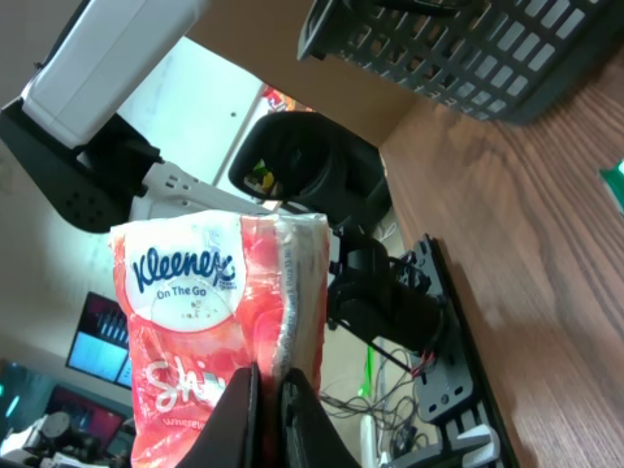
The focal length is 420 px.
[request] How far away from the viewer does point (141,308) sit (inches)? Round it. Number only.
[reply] 4
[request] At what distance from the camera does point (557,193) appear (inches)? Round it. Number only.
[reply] 17
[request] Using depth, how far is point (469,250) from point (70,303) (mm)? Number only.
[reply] 3433
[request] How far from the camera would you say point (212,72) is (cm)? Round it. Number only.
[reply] 246
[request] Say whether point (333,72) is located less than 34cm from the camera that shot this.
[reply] Nope.
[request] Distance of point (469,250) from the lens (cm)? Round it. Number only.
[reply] 52
